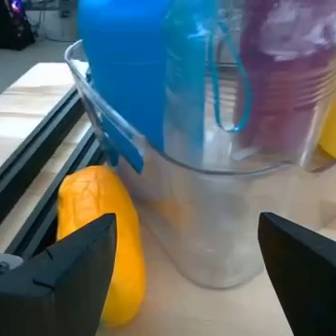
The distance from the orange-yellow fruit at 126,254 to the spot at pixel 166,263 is 0.046m.
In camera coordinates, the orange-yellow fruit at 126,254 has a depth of 0.160m.
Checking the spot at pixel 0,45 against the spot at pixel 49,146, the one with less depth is the spot at pixel 49,146.
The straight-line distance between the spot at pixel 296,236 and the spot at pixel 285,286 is 0.016m.
